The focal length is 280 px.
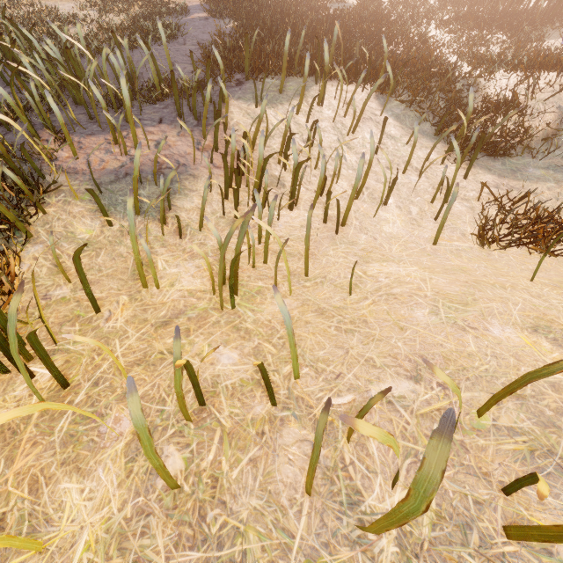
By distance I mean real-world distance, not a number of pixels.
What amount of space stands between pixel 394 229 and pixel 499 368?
2962 mm

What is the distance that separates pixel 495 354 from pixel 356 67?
22.1 feet

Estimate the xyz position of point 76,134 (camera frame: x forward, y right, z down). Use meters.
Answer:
(4.61, -3.35, -2.41)

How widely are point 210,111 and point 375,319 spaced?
533 centimetres

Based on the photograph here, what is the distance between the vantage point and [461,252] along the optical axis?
159 inches

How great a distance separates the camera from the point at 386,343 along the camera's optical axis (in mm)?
2371

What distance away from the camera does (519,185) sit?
5230 mm

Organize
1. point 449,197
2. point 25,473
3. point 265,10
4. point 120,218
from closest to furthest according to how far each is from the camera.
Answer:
point 25,473 < point 120,218 < point 449,197 < point 265,10

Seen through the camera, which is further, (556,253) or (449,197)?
(449,197)

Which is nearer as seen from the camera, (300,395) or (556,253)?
(300,395)

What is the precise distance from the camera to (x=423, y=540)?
1.44 meters

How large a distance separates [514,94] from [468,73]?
1.40 metres

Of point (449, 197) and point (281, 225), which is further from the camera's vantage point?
point (449, 197)

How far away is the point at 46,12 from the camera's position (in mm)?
11117

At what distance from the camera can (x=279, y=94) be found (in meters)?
6.24

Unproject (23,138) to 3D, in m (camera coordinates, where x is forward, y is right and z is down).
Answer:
(4.43, -4.07, -2.25)

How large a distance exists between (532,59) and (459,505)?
9.52 metres

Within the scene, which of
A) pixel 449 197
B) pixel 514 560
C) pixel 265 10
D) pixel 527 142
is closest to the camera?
pixel 514 560

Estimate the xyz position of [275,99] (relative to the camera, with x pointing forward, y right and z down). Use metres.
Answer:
(6.12, -0.12, -3.95)

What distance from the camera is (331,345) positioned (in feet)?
8.05

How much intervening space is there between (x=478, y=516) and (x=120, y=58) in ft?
24.6

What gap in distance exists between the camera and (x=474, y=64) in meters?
6.74

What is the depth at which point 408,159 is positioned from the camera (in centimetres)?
526
